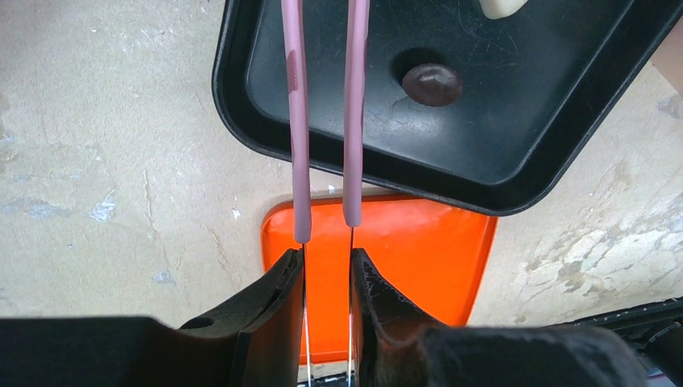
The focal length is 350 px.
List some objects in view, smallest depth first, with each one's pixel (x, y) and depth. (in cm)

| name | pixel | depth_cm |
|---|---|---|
| dark brown oval object | [430, 85] | 20.2 |
| black tray | [540, 80] | 23.2 |
| orange tray | [436, 255] | 29.9 |

